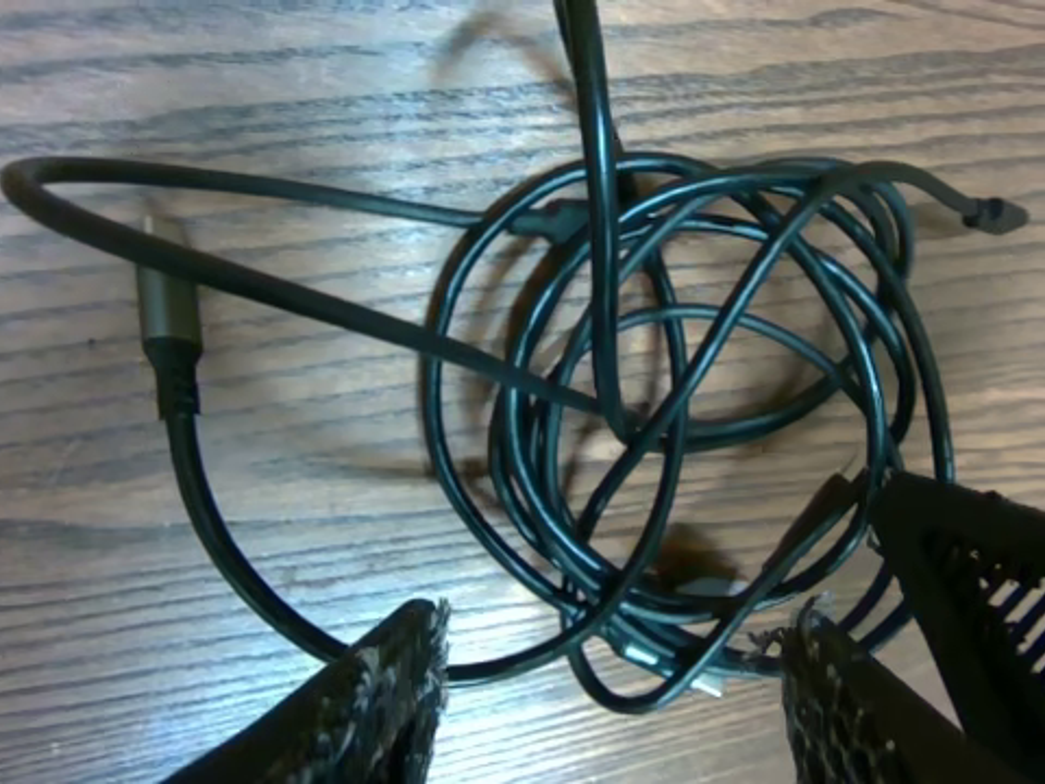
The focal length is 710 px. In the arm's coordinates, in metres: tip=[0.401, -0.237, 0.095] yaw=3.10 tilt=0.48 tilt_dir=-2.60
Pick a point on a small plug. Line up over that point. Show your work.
Small plug: pixel (1002, 216)
Going straight down, the gripper lands at: (467, 447)
Gap right in the picture ≈ 0.182 m
Gap up in the picture ≈ 0.066 m
Picture right, in the arm's axes = (cos(yaw), sin(yaw)) = (cos(3.10), sin(3.10)) = (-0.999, 0.042)
Picture up, in the arm's axes = (-sin(yaw), cos(yaw)) = (-0.042, -0.999)
Move = gap right × picture right + gap up × picture up = 0.182 × (-0.999, 0.042) + 0.066 × (-0.042, -0.999) = (-0.185, -0.058) m
Target = tip + move = (0.401, -0.237) + (-0.185, -0.058) = (0.216, -0.295) m
Length of the move = √((-0.185)² + (-0.058)²) = 0.194 m
Already lined up (within 0.02 m)? 0.194 ≥ 0.02, so no
